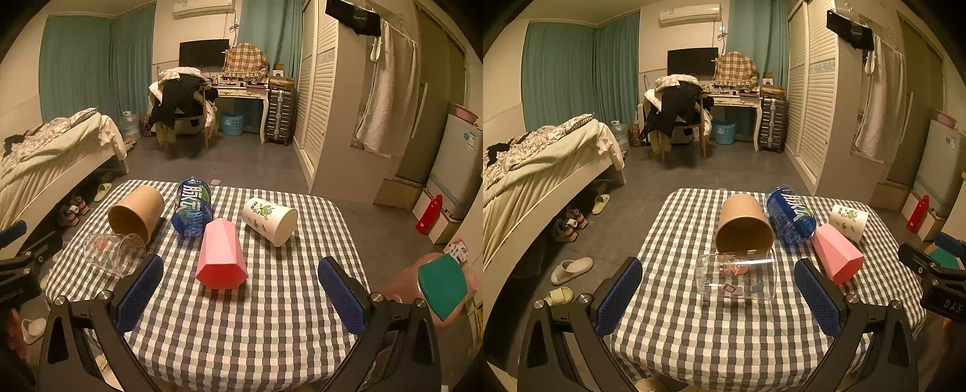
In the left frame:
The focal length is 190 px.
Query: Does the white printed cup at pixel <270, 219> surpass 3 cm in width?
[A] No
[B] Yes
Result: B
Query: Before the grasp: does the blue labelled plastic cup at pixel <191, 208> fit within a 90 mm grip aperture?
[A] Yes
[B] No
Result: A
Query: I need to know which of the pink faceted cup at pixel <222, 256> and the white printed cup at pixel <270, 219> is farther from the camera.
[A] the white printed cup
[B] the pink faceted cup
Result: A
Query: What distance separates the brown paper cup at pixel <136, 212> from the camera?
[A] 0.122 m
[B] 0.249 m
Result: B
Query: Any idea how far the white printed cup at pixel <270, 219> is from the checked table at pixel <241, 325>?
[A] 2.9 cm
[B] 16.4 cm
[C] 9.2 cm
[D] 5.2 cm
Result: B
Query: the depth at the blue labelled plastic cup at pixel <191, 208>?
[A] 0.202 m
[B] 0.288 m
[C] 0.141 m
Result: B
